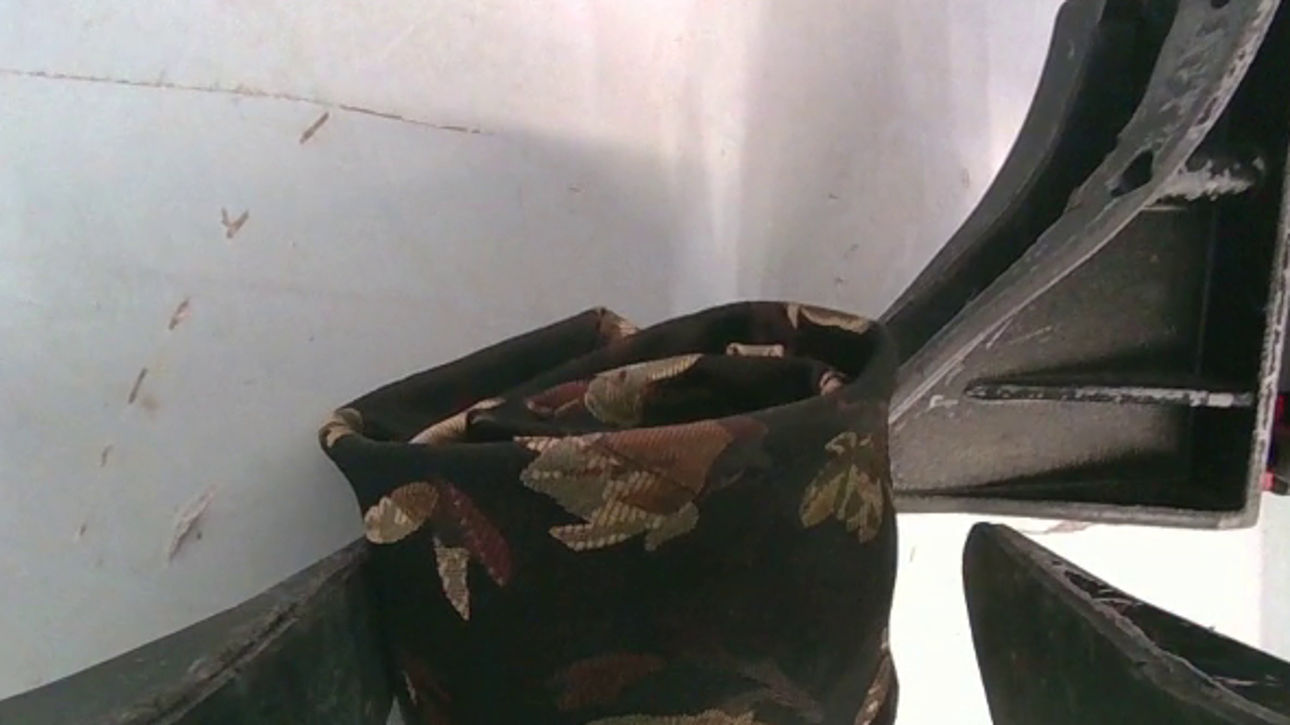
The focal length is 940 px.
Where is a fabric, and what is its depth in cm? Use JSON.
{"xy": [618, 479], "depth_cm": 11.8}
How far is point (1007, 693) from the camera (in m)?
0.13
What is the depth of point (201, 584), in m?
0.13
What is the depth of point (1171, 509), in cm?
17.3
